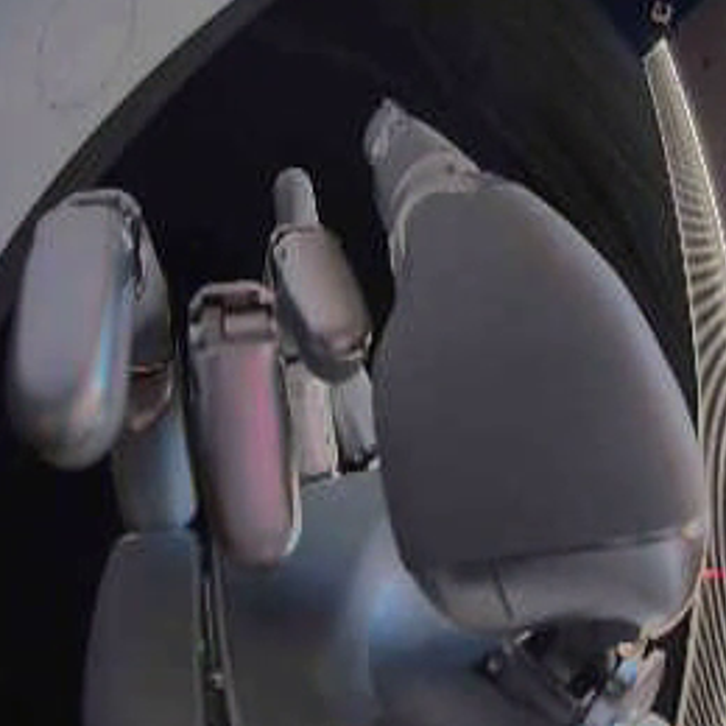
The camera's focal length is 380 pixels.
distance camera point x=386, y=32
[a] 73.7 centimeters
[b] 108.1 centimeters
a
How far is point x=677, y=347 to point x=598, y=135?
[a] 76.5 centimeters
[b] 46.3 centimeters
a
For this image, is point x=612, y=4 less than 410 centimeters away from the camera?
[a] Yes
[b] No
a
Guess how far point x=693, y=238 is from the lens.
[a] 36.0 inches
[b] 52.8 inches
b
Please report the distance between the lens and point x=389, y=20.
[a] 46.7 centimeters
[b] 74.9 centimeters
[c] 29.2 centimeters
b
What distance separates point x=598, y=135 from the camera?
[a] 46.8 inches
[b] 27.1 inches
a
